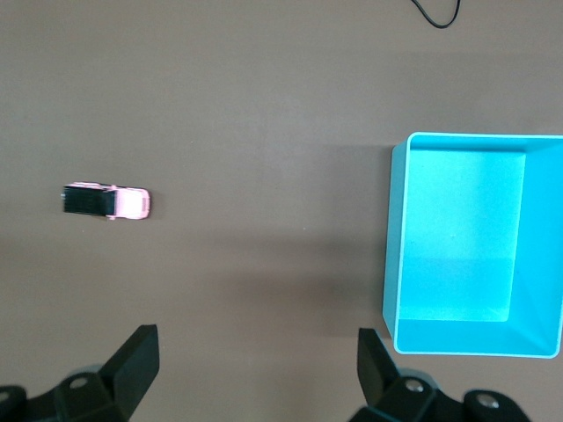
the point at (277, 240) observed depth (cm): 58.4
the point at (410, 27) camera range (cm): 54.2
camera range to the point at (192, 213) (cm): 58.2
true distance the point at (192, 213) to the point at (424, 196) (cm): 39.4
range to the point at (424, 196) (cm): 57.0
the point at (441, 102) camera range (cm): 55.4
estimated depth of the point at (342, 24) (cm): 54.3
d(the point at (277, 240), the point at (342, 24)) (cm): 36.9
